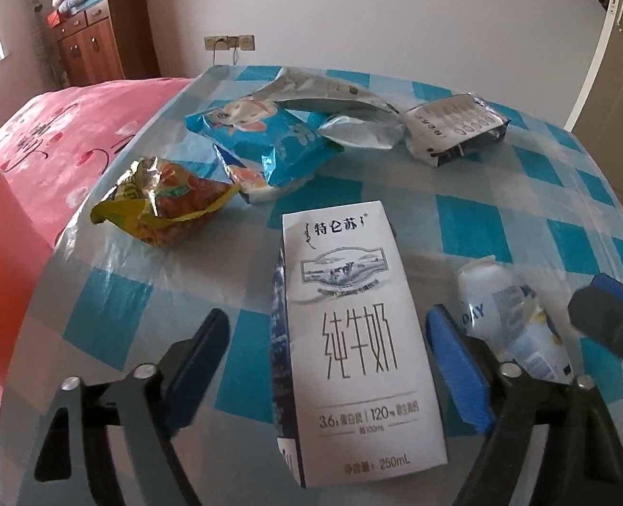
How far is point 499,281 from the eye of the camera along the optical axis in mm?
131

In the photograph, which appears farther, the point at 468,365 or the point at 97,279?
the point at 97,279

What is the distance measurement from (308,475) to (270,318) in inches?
3.25

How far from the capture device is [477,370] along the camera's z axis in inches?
2.76

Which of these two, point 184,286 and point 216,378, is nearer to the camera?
point 216,378

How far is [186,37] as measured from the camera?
4.215ft

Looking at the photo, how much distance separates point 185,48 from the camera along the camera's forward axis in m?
1.351

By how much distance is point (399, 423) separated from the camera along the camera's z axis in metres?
0.088

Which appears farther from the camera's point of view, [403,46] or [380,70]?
[380,70]

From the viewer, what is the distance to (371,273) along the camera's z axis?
0.121 metres

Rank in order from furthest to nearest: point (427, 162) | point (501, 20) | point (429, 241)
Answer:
point (501, 20) > point (427, 162) > point (429, 241)

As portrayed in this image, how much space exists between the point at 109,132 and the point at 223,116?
46.8 centimetres

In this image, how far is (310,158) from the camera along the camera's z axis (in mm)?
181

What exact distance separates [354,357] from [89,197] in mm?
230

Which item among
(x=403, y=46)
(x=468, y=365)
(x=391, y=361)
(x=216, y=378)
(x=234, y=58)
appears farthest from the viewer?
(x=234, y=58)

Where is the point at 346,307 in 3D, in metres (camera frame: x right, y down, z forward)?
(0.014, 0.022, 0.116)

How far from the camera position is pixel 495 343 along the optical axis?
11.7 centimetres

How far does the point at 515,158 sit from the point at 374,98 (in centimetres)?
17.7

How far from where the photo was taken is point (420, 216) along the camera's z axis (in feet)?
0.621

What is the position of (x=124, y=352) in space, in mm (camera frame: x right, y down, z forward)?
(-104, 57, 131)

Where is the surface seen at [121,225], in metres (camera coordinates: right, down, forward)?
(-0.122, -0.015, 0.158)

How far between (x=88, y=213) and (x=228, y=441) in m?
0.191

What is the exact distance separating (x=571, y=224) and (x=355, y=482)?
274 millimetres
